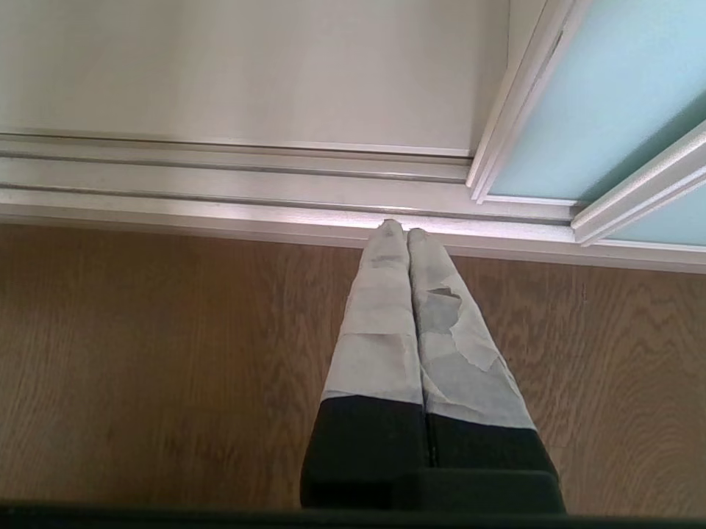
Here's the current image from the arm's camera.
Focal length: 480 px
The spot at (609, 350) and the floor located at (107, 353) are 60 centimetres apart.
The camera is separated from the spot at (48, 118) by 59 centimetres.
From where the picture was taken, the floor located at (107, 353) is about 60 centimetres away.
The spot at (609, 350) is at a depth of 54 centimetres.
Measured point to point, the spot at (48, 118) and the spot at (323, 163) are 35 centimetres apart.
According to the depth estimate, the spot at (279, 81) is 57 centimetres from the camera.
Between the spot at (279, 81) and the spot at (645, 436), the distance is 58 centimetres.
